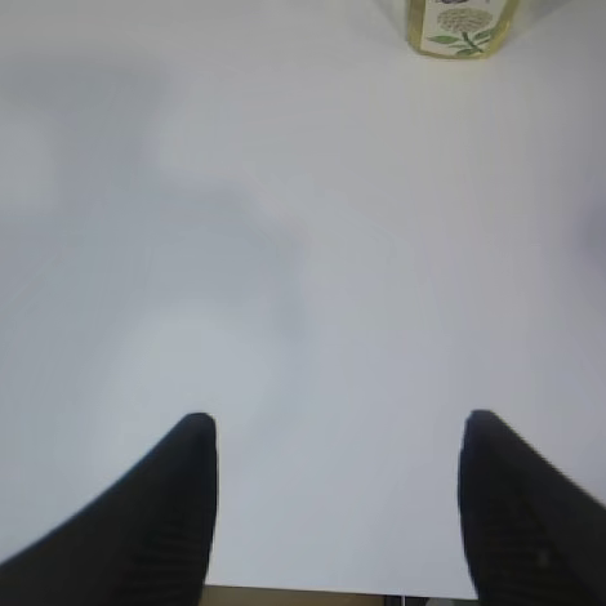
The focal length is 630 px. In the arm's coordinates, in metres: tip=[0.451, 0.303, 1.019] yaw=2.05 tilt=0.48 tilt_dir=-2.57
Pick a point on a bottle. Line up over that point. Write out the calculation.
Bottle: at (446, 29)
Where the gripper would land: (352, 392)
Offset right in the picture ≈ 0.052 m
Offset up in the picture ≈ 0.200 m
Picture right, in the arm's axes = (cos(yaw), sin(yaw)) = (cos(2.05), sin(2.05)) = (-0.461, 0.887)
Picture up, in the arm's axes = (-sin(yaw), cos(yaw)) = (-0.887, -0.461)
Move = offset right × picture right + offset up × picture up = 0.052 × (-0.461, 0.887) + 0.200 × (-0.887, -0.461) = (-0.201, -0.046) m
Target = tip + move = (0.451, 0.303) + (-0.201, -0.046) = (0.250, 0.257) m
Length of the move = √((-0.201)² + (-0.046)²) = 0.206 m
Lined up to begin with (within 0.02 m)? 0.206 ≥ 0.02, so no
